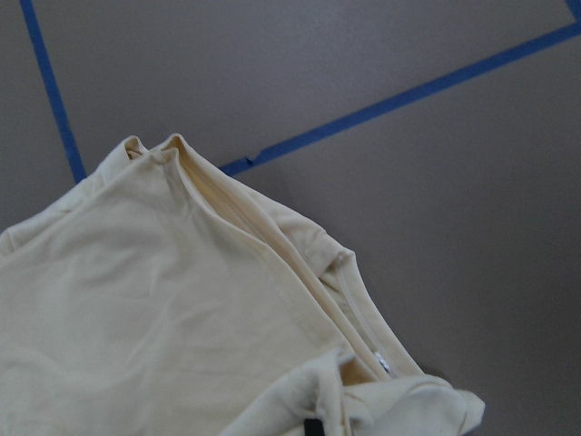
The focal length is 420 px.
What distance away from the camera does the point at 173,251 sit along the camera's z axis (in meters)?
0.300

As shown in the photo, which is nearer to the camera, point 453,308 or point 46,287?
point 453,308

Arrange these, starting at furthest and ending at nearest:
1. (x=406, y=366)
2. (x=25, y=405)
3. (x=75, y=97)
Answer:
(x=75, y=97), (x=25, y=405), (x=406, y=366)

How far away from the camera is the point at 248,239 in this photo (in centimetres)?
29.8

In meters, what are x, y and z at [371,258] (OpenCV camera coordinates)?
(0.056, 0.029, 0.294)

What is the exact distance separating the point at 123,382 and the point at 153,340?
3.6 cm

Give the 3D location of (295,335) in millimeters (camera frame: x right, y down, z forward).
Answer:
(3, 81, 288)

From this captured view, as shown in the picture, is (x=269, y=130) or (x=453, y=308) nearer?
(x=453, y=308)

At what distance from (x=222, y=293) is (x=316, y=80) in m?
0.173

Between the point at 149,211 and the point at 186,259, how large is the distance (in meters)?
0.045

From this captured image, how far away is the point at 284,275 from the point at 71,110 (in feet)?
0.714

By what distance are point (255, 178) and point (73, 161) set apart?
14.7cm

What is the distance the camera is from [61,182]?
32.9 centimetres

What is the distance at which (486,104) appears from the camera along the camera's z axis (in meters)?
0.306

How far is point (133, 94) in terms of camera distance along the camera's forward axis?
0.332 metres

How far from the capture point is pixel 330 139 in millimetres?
310

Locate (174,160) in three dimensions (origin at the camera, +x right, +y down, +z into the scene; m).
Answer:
(-0.084, -0.041, 0.303)

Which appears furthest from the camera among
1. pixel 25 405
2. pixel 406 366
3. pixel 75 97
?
pixel 75 97

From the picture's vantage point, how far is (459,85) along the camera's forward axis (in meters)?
0.309

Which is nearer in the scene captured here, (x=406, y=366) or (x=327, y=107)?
(x=406, y=366)

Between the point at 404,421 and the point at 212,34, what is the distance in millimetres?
300

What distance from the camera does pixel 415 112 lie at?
1.013 ft

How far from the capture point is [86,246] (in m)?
0.304
